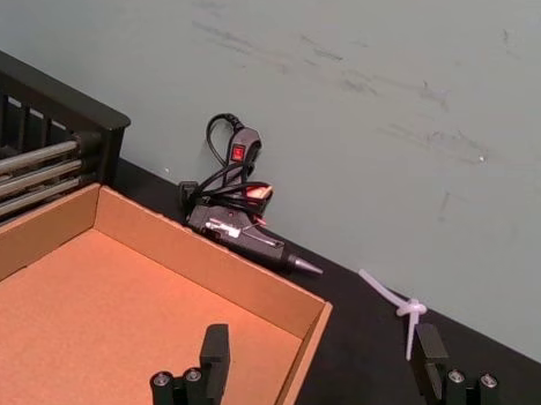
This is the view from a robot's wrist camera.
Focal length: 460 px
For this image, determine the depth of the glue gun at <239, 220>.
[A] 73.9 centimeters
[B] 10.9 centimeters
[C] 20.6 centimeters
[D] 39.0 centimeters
[D] 39.0 centimeters
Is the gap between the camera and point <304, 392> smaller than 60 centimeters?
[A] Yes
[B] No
[A] Yes
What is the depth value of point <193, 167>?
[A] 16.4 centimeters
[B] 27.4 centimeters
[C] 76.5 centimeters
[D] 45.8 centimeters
[D] 45.8 centimeters
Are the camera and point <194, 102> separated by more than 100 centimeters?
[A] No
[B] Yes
[A] No
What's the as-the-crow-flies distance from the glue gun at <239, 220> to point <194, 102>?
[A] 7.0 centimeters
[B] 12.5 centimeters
[B] 12.5 centimeters
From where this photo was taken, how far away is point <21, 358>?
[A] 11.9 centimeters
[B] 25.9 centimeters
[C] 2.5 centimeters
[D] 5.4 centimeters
[B] 25.9 centimeters
